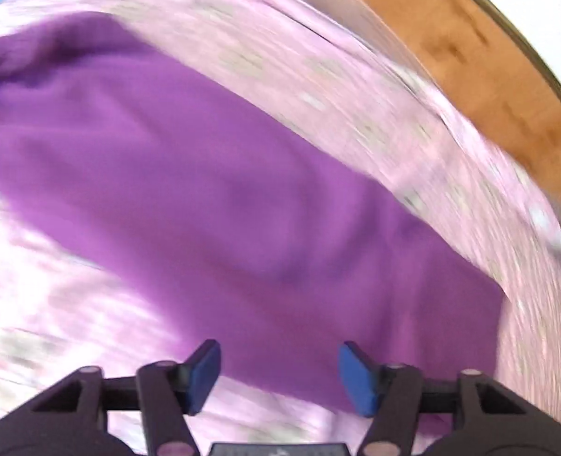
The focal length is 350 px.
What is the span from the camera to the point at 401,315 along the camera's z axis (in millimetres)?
275

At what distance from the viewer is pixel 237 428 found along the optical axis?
0.609 feet

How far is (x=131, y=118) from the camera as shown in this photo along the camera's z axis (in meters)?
0.243

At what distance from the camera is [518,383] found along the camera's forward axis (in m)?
0.325

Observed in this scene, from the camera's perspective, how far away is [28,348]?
14.7 cm

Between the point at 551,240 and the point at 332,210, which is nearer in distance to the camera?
the point at 332,210

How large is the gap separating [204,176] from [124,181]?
5.8cm

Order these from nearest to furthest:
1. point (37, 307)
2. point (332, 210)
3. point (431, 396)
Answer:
point (431, 396) < point (37, 307) < point (332, 210)

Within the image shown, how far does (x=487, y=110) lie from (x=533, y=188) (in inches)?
6.77

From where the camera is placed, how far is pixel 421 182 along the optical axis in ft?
1.270

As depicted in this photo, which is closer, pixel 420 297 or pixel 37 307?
pixel 37 307

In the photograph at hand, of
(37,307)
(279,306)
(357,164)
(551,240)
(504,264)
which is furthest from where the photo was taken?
(551,240)

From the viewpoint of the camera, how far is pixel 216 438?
0.178 m

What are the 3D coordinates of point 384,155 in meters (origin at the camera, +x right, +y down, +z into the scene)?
(0.116, -0.084, 0.375)

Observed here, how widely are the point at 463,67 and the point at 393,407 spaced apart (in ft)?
1.897

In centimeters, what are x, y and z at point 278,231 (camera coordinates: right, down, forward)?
(-0.1, 0.2, 25.0)

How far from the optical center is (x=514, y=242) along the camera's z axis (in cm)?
46.6

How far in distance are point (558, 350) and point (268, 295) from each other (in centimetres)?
53.7

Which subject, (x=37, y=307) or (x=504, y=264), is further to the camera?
(x=504, y=264)

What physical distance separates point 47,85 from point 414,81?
1.629ft

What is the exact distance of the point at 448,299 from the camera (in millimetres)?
313

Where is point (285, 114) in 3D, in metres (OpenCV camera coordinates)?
(0.005, -0.111, 0.326)

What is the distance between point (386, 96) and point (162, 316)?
411 mm
